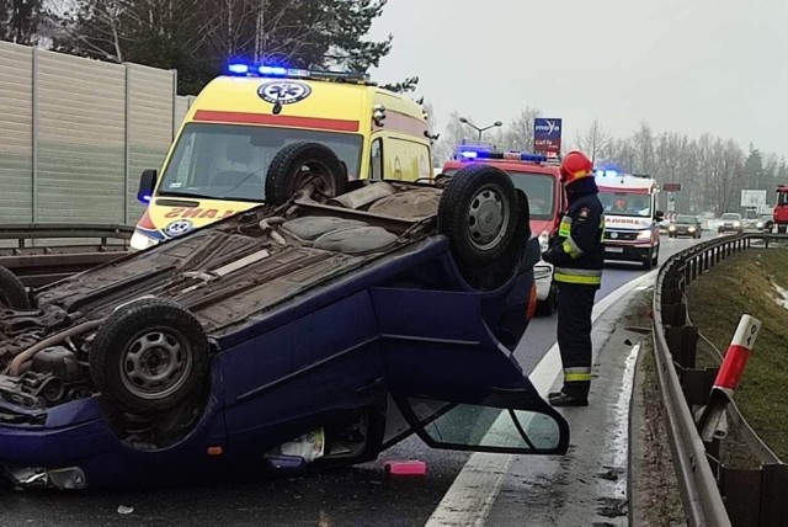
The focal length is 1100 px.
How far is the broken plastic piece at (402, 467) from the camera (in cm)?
564.1
